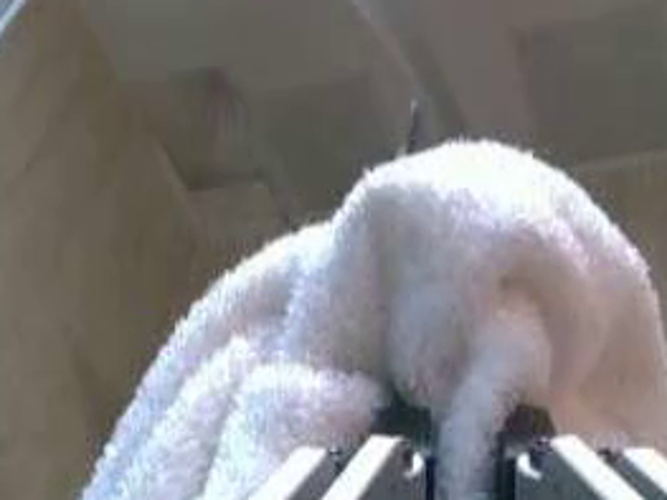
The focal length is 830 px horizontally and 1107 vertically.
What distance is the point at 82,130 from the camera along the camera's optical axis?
1738 mm

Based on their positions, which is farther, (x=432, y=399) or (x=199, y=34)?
(x=199, y=34)

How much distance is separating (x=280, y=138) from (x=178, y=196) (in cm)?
31.4

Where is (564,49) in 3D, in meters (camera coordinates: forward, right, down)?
(1.510, 0.438, -0.285)

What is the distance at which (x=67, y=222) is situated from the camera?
5.512 ft

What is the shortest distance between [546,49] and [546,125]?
0.130 metres

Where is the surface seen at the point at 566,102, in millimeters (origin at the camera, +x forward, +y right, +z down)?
(1566, 458, -216)

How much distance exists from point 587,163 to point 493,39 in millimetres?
278

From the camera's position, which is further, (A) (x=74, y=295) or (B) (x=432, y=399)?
(A) (x=74, y=295)

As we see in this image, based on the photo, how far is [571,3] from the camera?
145.8 centimetres

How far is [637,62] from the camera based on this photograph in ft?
4.864

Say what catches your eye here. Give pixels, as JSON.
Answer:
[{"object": "towel", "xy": [465, 275]}]

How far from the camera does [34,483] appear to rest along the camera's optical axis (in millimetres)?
1574

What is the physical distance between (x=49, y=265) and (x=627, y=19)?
113.9 centimetres

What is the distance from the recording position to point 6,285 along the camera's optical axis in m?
1.549

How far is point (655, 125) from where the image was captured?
154.1 centimetres

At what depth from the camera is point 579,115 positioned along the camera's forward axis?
5.159 ft
